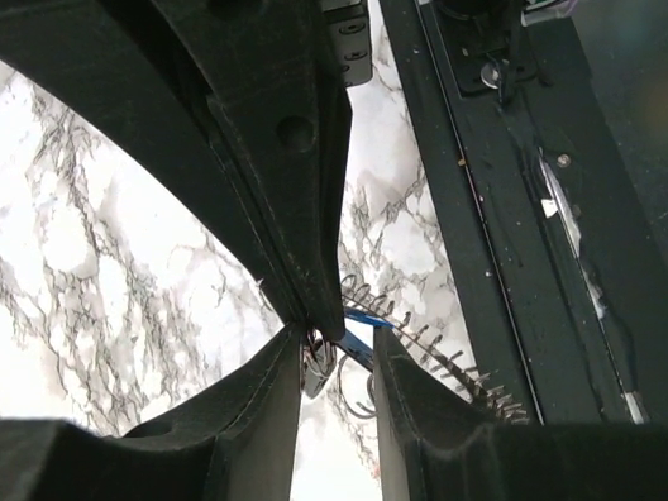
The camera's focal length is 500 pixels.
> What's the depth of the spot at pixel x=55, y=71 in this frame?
3.2 in.
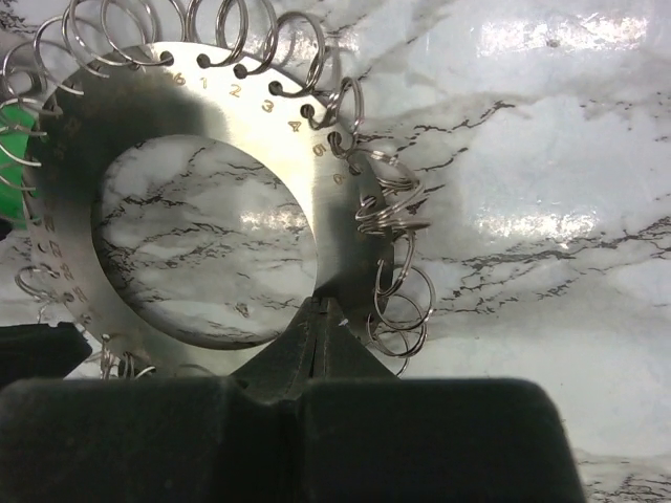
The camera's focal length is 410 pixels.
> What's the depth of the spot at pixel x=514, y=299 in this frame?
5.6 in.
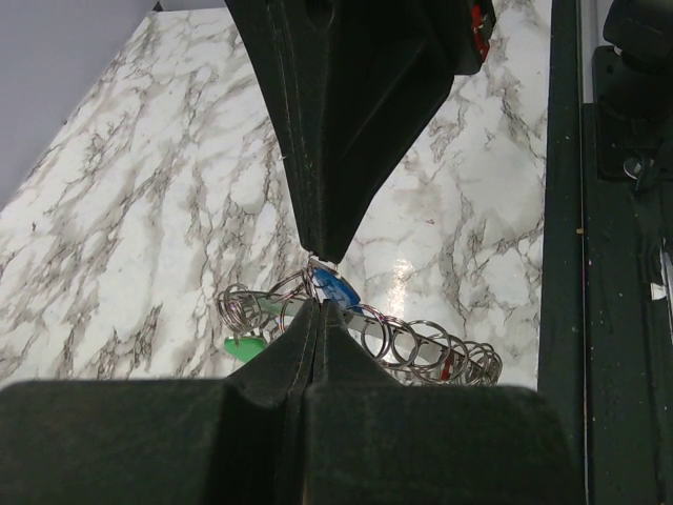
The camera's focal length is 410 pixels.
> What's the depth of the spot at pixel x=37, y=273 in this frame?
19.9 in.
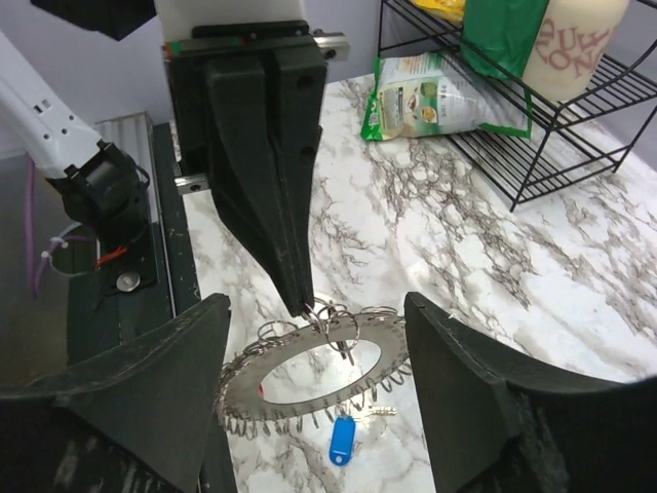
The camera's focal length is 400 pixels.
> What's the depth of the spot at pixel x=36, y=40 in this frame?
23.8 in.
